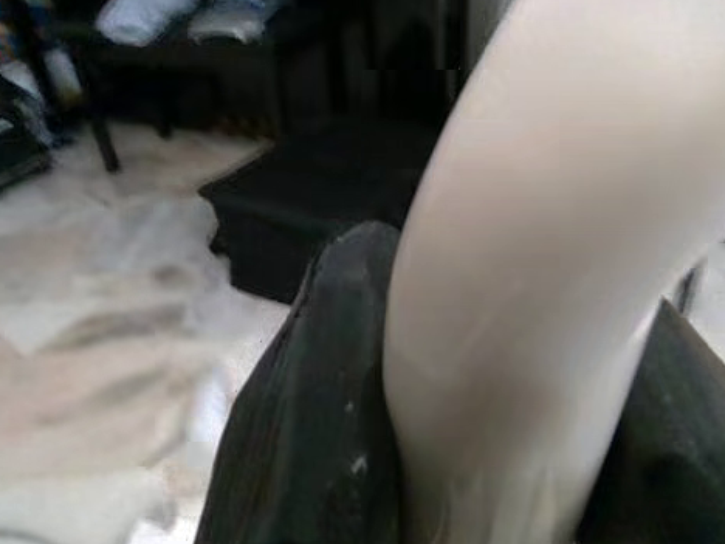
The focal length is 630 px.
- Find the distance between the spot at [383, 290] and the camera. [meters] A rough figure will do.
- Looks like 0.07 m.
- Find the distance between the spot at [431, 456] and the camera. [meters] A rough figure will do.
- Looks like 0.06 m.
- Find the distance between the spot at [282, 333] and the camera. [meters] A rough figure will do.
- Looks like 0.07 m.
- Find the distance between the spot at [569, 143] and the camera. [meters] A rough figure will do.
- Looks like 0.05 m.
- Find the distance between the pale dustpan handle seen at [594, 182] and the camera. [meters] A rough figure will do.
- Looks like 0.06 m.
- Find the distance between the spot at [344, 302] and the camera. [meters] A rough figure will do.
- Looks like 0.06 m.
